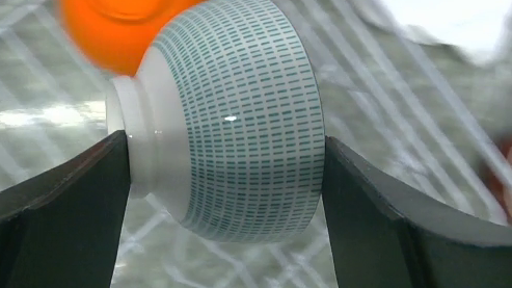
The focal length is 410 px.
Distance between the pale blue-green patterned bowl near column 219, row 112 and the dish rack near column 9, row 98 please
[meters] Tell me briefly. approx 0.264 m
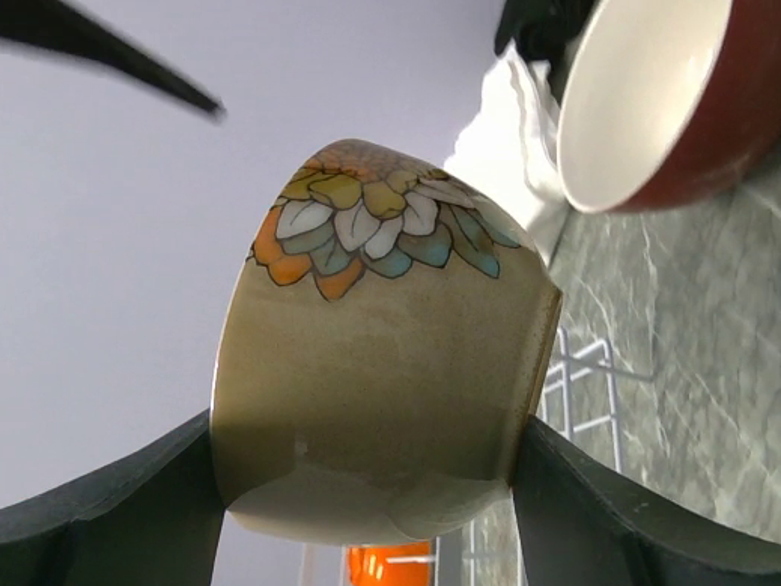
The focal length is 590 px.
Distance between the tan bowl near column 392, row 320 and the red bowl near column 646, row 74 please
[meters] Tell me briefly. approx 0.250 m
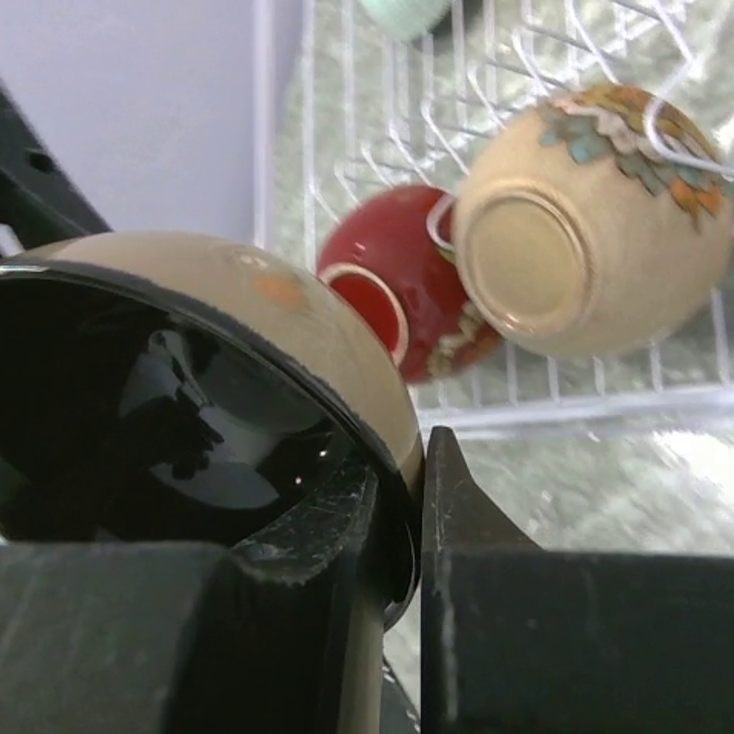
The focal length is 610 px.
Distance between the dark-glazed round ceramic bowl near column 138, row 387 and the tan bowl near column 590, row 246 please
[meters] Tell me briefly. approx 0.146 m
